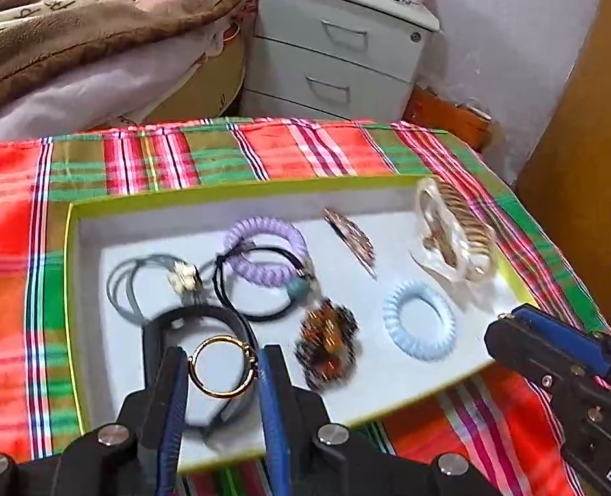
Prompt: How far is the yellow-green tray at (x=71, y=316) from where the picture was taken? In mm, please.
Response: 154 mm

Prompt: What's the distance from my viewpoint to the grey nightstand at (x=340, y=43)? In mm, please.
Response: 799 mm

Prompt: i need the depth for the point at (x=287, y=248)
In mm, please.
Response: 255 mm

